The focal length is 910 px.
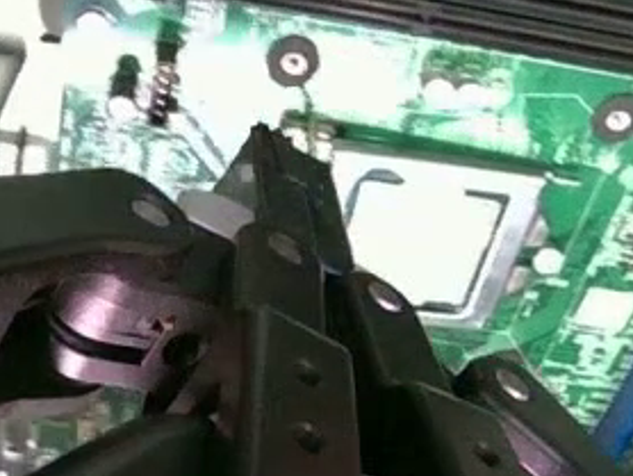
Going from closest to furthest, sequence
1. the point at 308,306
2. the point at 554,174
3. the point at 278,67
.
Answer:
1. the point at 308,306
2. the point at 278,67
3. the point at 554,174

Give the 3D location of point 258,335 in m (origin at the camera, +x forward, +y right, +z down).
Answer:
(0.097, -0.006, 0.011)

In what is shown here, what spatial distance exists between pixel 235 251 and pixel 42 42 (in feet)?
0.346

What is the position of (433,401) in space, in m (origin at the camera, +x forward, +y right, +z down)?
(0.104, 0.013, 0.019)

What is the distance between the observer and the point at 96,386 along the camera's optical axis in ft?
0.371

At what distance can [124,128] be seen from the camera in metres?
0.202

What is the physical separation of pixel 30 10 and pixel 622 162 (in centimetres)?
14.0

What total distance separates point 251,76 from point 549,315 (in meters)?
0.103

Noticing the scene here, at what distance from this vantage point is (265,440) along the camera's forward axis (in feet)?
0.268

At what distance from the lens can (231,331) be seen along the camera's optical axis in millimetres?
102

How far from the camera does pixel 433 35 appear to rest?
0.194 metres

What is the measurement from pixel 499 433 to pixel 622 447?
0.544 ft

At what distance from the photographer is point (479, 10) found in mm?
191

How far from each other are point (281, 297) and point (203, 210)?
2.9 cm

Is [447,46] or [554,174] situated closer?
[447,46]

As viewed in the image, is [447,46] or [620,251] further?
[620,251]

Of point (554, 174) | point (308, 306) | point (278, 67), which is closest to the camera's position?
point (308, 306)

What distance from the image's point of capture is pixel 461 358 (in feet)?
0.815

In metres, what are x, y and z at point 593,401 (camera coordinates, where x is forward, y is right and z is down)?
(0.261, 0.077, 0.046)

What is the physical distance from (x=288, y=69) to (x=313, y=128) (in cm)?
1.5

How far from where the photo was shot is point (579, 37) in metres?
0.196

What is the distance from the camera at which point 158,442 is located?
0.280ft
